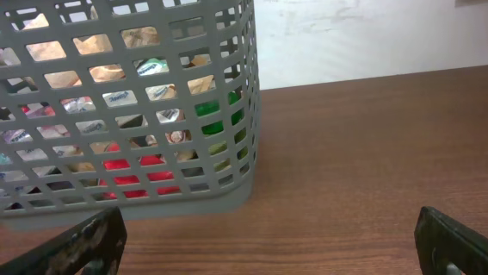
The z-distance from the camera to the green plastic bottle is 25.5 cm.
